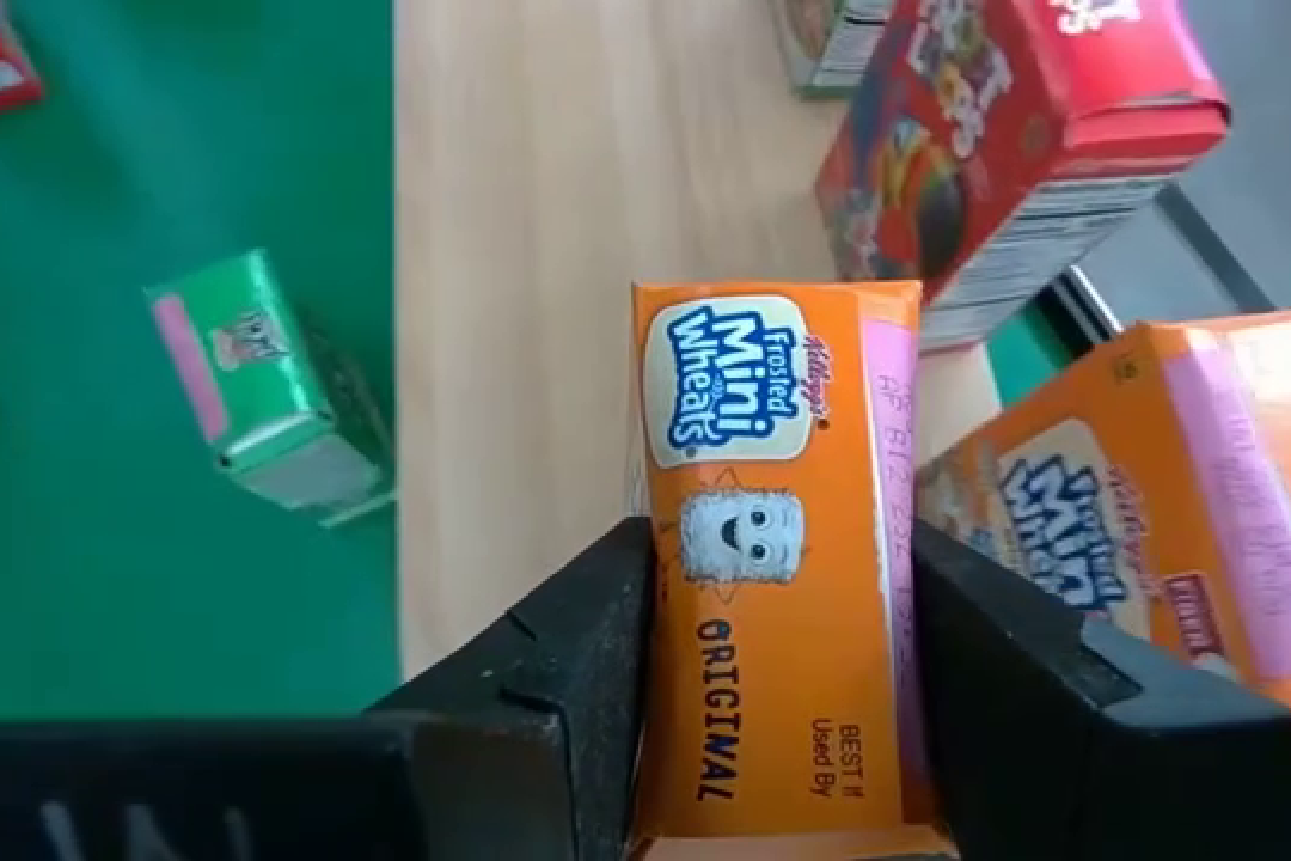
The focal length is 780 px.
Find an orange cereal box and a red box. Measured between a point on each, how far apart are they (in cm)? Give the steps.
Orange cereal box: pixel (775, 362), depth: about 9.4 cm
Red box: pixel (1036, 108), depth: about 15.9 cm
Offset in the image plane: about 8.2 cm
Depth offset = 15.9 - 9.4 = 6.5 cm
Distance = sqrt(offset in the image plane^2 + depth offset^2) = sqrt(8.2^2 + 6.5^2) = 10.5 cm
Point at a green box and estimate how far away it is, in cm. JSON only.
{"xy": [292, 426], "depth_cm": 25.3}
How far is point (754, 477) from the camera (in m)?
0.089
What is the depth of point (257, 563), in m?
0.350
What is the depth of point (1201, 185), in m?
1.573
